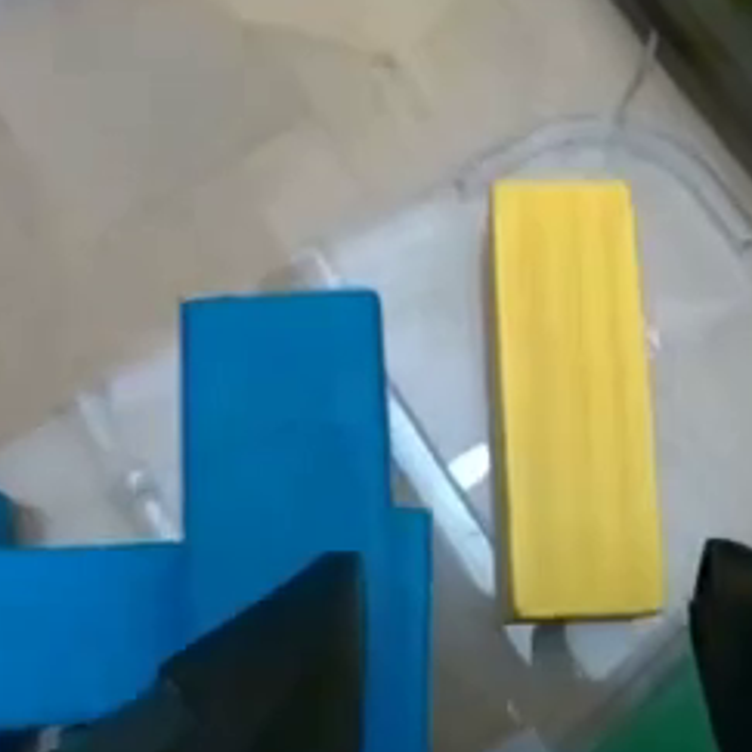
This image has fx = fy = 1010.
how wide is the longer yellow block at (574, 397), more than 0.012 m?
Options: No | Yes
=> Yes
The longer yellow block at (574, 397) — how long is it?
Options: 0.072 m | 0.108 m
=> 0.072 m
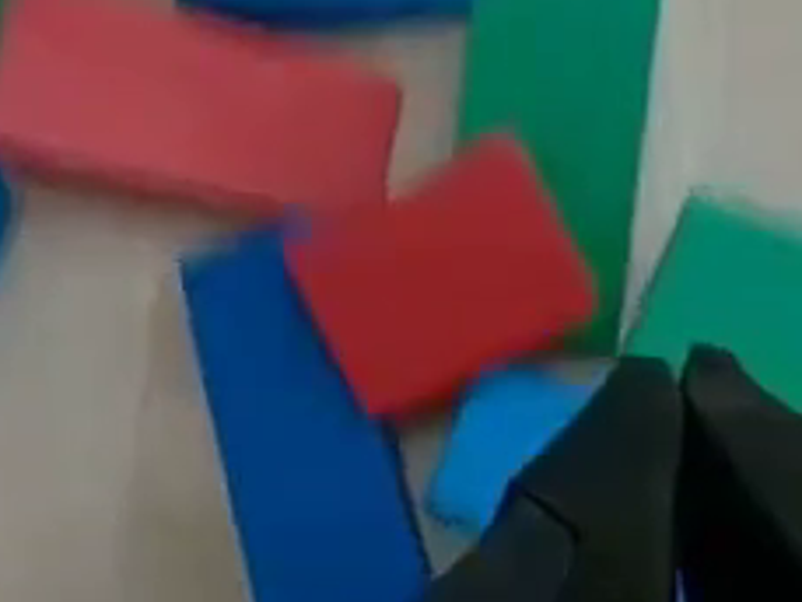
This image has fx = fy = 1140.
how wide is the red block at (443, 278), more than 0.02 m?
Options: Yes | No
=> Yes
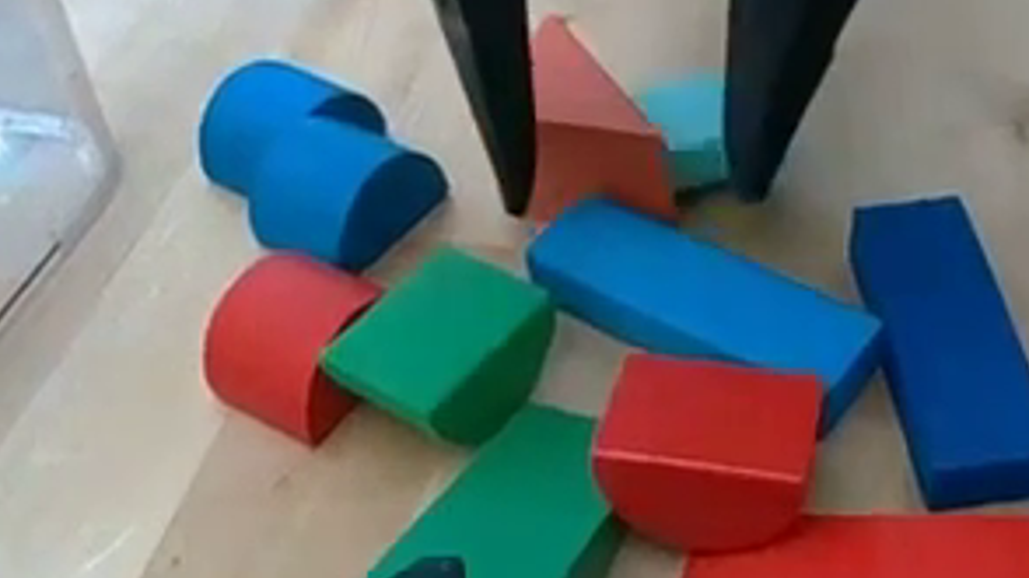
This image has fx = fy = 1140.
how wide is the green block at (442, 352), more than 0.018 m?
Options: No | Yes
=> Yes
